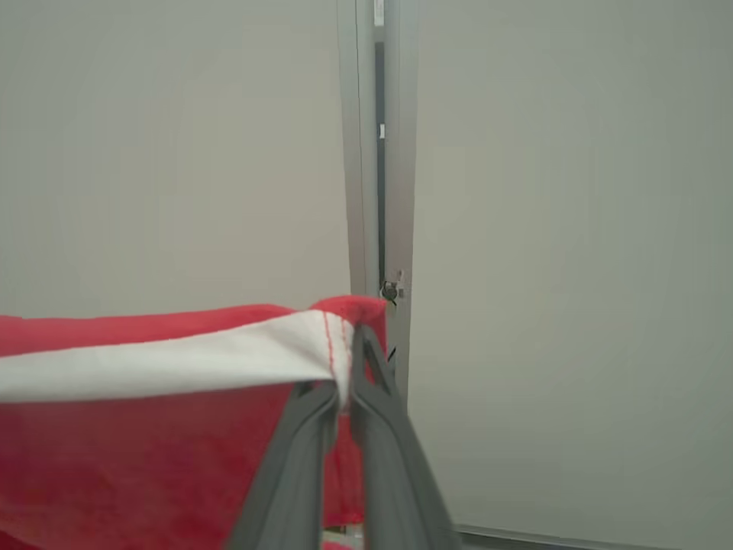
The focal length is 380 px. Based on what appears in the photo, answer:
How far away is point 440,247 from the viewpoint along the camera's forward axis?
1.468 feet

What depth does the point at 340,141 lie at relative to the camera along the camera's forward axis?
429 millimetres

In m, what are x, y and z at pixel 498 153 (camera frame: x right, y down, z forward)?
(0.135, -0.124, 0.410)

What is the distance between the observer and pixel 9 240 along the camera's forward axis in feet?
1.741

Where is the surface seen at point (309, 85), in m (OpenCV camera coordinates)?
(-0.062, -0.203, 0.419)

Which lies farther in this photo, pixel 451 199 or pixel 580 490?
pixel 580 490

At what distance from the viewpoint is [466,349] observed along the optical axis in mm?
473

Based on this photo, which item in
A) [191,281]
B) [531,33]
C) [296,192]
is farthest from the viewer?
[191,281]

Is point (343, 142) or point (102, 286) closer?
point (343, 142)

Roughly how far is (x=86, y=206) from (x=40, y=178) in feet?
0.256

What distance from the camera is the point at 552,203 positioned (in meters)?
0.412

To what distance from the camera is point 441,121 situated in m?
0.413

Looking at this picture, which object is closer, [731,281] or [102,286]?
[731,281]

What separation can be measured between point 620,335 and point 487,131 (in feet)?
0.883

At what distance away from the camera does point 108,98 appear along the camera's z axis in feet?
1.493

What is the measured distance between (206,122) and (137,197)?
14.1 centimetres

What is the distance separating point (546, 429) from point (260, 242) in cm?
43.4

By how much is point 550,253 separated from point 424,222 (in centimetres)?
13.9

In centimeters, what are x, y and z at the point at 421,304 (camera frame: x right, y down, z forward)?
(6.7, 3.6, 46.9)

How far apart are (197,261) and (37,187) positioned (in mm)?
258

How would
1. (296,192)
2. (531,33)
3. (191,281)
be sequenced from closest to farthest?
(531,33) < (296,192) < (191,281)

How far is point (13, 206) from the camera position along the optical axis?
0.515 m

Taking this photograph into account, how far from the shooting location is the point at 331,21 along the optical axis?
39.9cm
